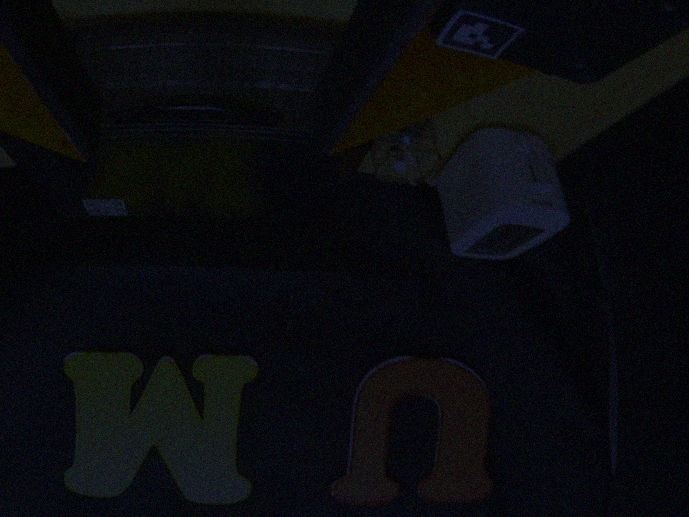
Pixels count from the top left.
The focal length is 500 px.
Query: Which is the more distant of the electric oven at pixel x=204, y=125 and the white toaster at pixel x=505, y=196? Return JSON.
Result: {"value": "white toaster"}
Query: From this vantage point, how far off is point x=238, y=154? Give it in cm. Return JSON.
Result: {"value_cm": 42.4}
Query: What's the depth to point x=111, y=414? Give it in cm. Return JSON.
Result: {"value_cm": 72.7}
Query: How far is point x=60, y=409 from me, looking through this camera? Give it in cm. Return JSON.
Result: {"value_cm": 70.3}
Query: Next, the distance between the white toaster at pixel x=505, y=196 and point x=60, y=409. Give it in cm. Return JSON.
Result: {"value_cm": 82.0}
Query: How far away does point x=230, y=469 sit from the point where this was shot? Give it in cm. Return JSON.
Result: {"value_cm": 75.2}
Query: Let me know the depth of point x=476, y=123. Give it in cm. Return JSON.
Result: {"value_cm": 68.0}
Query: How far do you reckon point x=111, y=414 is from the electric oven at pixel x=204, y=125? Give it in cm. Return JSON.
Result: {"value_cm": 63.1}
